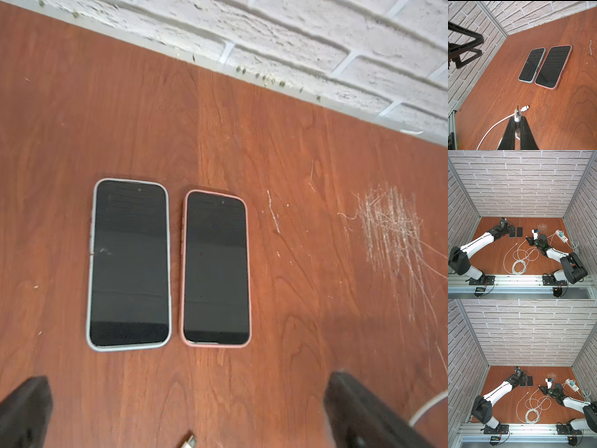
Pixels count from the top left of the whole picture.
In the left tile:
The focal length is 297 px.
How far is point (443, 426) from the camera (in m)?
0.347
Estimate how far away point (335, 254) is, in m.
0.376
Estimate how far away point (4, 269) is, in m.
0.250
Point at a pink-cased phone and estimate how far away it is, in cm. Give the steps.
Position in the image: (216, 265)
Edges: (216, 345), (218, 193)
Size in the image = sqrt((218 - 216)^2 + (345 - 193)^2) = 152 px
Actual size ≈ 15.0 cm
Depth = focal length * actual size / size in the image = 297 * 15.0 / 152 = 29.3 cm
